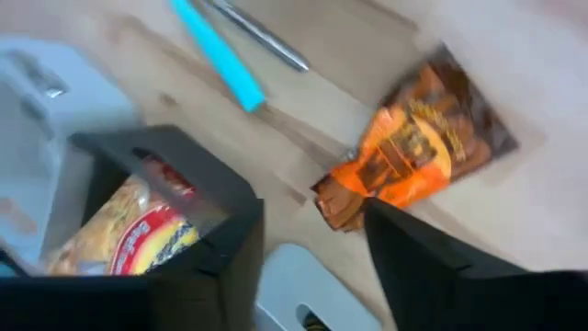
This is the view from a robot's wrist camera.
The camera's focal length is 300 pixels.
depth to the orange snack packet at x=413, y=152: 18.6 centimetres
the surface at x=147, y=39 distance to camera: 26.0 centimetres
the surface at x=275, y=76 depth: 22.4 centimetres
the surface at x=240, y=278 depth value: 7.2 centimetres
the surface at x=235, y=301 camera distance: 6.9 centimetres
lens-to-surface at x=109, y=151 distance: 20.7 centimetres
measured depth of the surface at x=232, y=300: 6.7 centimetres
